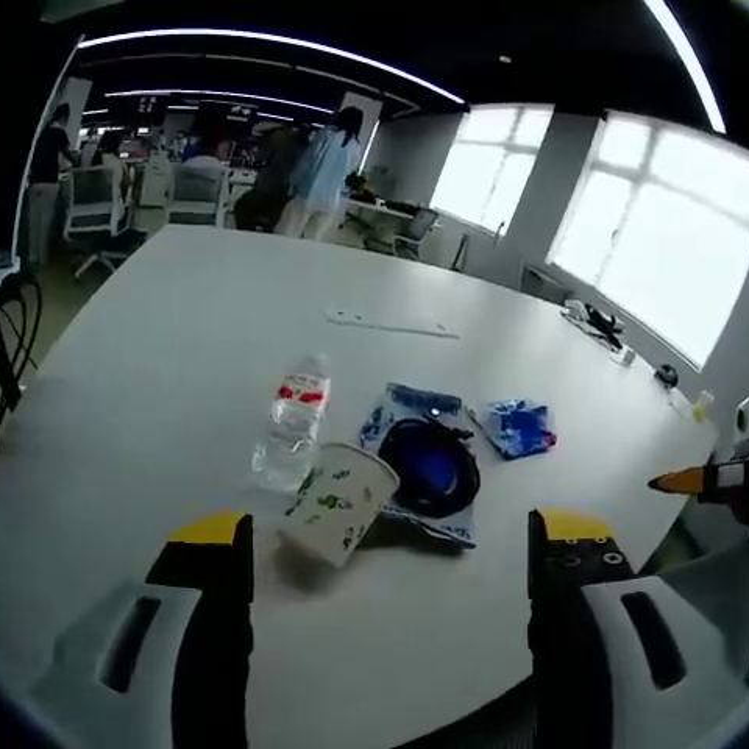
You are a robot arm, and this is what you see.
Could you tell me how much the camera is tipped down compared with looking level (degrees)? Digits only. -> 32
